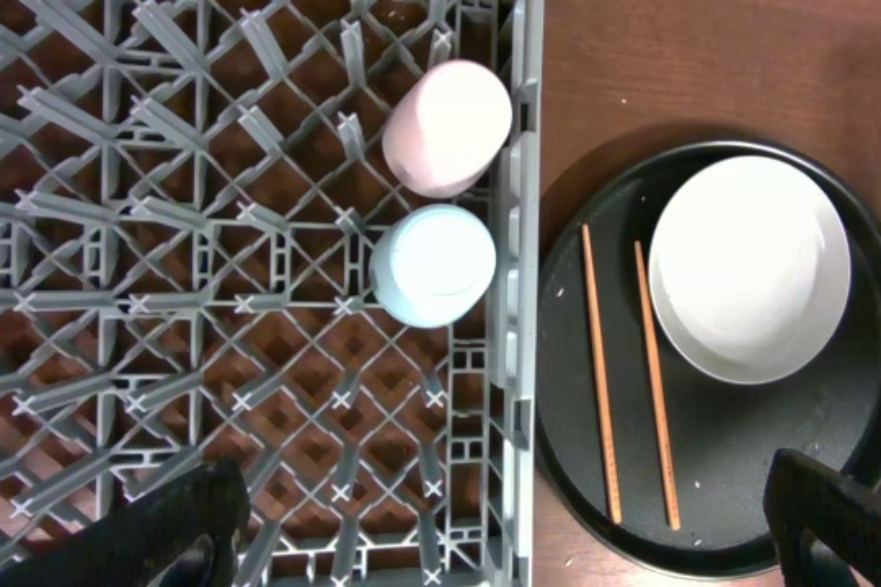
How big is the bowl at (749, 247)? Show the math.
Actual size: about 18.9 cm
Edge pixels: (748, 157), (748, 383)
Apparent size = 383 - 157 = 226 px
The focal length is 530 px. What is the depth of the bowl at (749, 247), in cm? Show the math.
Distance = focal length * actual size / apparent size = 530 * 18.9 / 226 = 44.3 cm
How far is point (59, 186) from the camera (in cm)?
34.2
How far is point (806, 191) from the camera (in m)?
0.45
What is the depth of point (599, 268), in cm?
42.5
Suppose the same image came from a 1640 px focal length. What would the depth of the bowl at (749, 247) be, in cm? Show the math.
Distance = focal length * actual size / apparent size = 1640 * 18.9 / 226 = 137.2 cm
